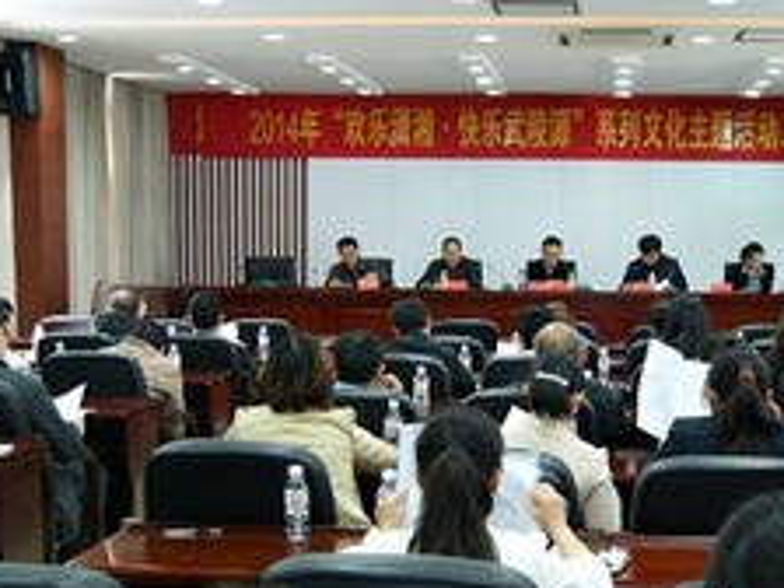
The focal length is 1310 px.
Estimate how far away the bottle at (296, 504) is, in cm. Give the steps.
Edges: (295, 463), (298, 544)
Physical span: about 23.4 cm
Span in the image = sqrt((298 - 295)^2 + (544 - 463)^2) = 81 px
Depth = focal length * physical span / span in the image = 1310 * 23.4 / 81 = 378.4 cm
